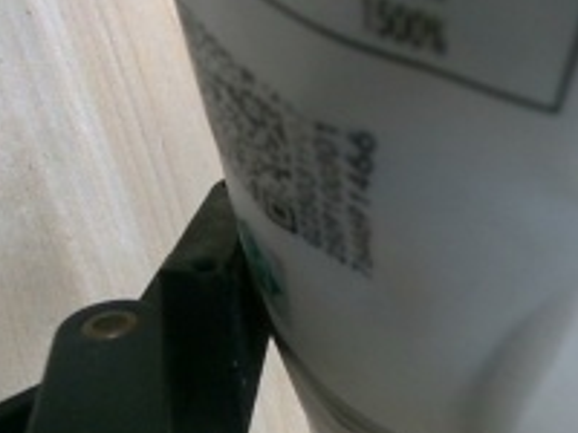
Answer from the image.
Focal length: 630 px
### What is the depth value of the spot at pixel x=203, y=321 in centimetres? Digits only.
7.9

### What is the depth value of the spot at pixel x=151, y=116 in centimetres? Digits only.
19.8

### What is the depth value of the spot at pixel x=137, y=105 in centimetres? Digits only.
19.5

